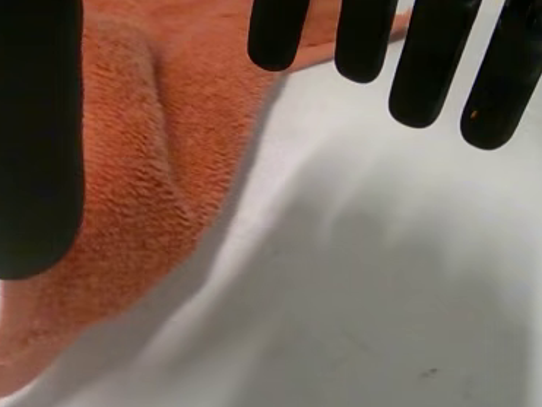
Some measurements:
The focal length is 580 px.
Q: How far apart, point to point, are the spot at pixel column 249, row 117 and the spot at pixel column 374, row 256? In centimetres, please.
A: 9.6 cm
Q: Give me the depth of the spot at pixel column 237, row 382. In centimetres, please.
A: 15.0 cm
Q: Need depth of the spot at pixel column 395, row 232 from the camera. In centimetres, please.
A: 21.0 cm
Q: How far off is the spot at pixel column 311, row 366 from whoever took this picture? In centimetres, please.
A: 15.7 cm
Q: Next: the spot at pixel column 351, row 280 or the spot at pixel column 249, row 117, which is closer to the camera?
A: the spot at pixel column 351, row 280
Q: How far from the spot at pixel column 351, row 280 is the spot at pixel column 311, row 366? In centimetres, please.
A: 3.8 cm
